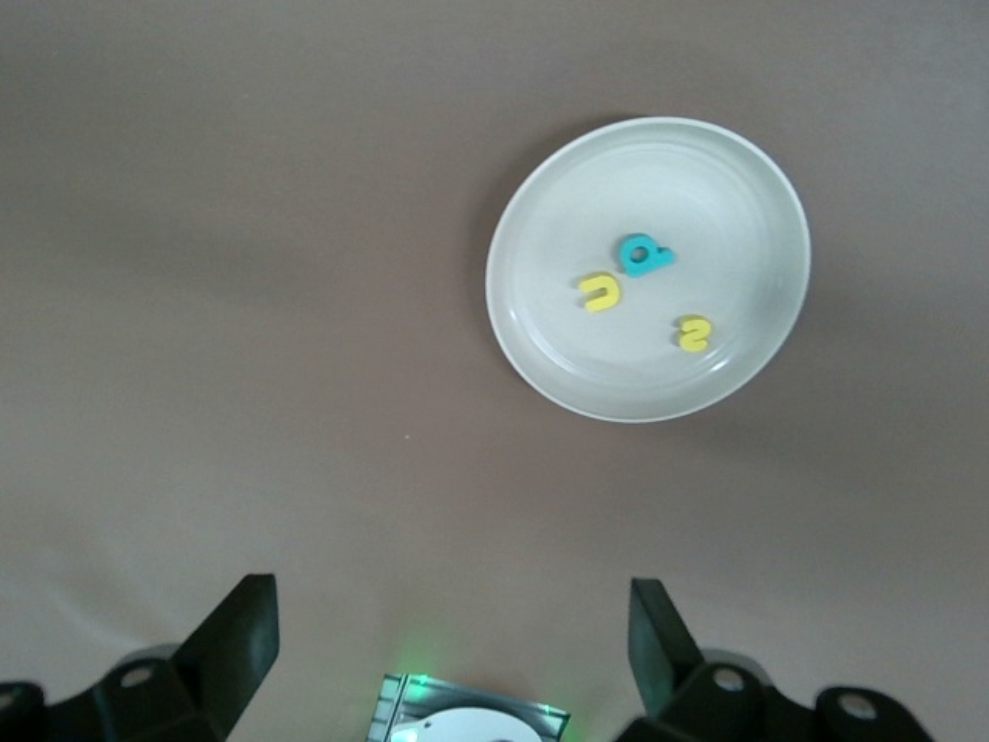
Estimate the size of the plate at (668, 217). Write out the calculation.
True size ≈ 19.6 cm
Edge pixels: (487, 269), (808, 269)
Apparent size = 808 - 487 = 321 px
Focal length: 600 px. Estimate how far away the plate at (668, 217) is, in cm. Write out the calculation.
Depth = focal length × true size / apparent size = 600 × 19.6 / 321 = 36.6 cm
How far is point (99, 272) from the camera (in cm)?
41.5
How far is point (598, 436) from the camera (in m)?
0.456
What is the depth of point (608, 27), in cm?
33.0
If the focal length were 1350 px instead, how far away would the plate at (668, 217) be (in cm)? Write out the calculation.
Depth = focal length × true size / apparent size = 1350 × 19.6 / 321 = 82.4 cm
